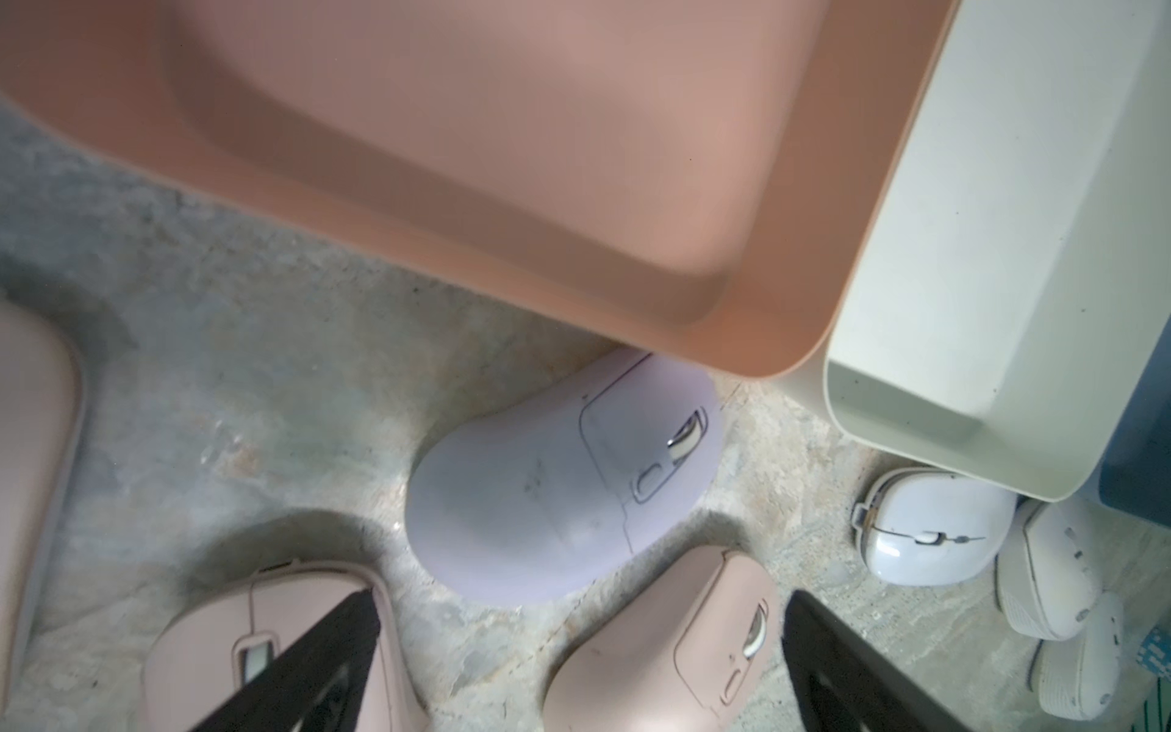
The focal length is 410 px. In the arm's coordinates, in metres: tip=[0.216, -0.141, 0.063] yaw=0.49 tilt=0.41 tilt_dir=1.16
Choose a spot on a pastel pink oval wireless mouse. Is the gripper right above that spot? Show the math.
Pastel pink oval wireless mouse: pixel (668, 669)
Spot straight below the gripper: (553, 547)
Offset right in the picture ≈ 0.045 m
Offset up in the picture ≈ -0.062 m
Picture right, in the arm's axes = (cos(yaw), sin(yaw)) = (cos(0.49), sin(0.49)) = (0.882, 0.471)
Picture up, in the arm's axes = (-sin(yaw), cos(yaw)) = (-0.471, 0.882)
Move = offset right · picture right + offset up · picture up = 0.045 · (0.882, 0.471) + (-0.062) · (-0.471, 0.882) = (0.069, -0.033) m
New position = tip + move = (0.216, -0.141) + (0.069, -0.033) = (0.285, -0.174) m
Length of the move = √(0.069² + (-0.033)²) = 0.076 m
Lined up (within 0.02 m)? 0.076 ≥ 0.02, so no
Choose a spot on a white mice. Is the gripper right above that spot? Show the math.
White mice: pixel (551, 489)
Spot straight below the gripper: (553, 547)
Offset right in the picture ≈ 0.000 m
Offset up in the picture ≈ 0.016 m
Picture right, in the arm's axes = (cos(yaw), sin(yaw)) = (cos(0.49), sin(0.49)) = (0.882, 0.471)
Picture up, in the arm's axes = (-sin(yaw), cos(yaw)) = (-0.471, 0.882)
Move = offset right · picture right + offset up · picture up = 0.000 · (0.882, 0.471) + 0.016 · (-0.471, 0.882) = (-0.008, 0.014) m
New position = tip + move = (0.216, -0.141) + (-0.008, 0.014) = (0.208, -0.127) m
Length of the move = √((-0.008)² + 0.014²) = 0.016 m
Lined up (within 0.02 m)? 0.016 < 0.02, so yes
